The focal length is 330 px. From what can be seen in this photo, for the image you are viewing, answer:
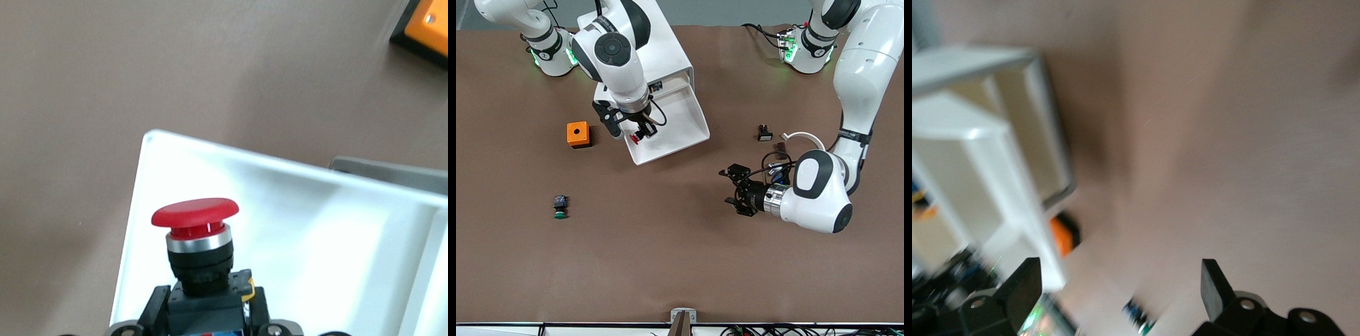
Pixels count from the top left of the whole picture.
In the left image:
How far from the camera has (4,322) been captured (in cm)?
40.4

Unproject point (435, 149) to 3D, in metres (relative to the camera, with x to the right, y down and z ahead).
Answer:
(0.240, -0.022, 0.369)

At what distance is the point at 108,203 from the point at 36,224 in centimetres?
9.1

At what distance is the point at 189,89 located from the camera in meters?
0.369

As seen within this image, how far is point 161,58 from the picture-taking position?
0.366m

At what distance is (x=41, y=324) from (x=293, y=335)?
40.7cm

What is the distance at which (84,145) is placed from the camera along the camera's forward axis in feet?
1.241

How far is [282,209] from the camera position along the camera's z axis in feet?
0.992

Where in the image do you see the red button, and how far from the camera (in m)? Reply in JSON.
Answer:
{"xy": [196, 232], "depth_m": 0.147}

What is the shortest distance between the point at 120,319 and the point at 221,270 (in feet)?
0.694

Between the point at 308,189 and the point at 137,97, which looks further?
the point at 137,97

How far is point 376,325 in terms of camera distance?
298 millimetres

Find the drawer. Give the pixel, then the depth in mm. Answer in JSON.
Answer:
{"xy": [297, 232], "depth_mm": 301}

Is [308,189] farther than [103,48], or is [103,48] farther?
[103,48]

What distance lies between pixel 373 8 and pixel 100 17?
291 millimetres

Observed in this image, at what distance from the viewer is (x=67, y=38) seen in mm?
364

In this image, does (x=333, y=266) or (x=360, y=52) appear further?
(x=360, y=52)

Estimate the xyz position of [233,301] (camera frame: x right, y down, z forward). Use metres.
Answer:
(0.004, 0.058, 0.141)

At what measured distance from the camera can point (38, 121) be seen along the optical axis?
37.6cm
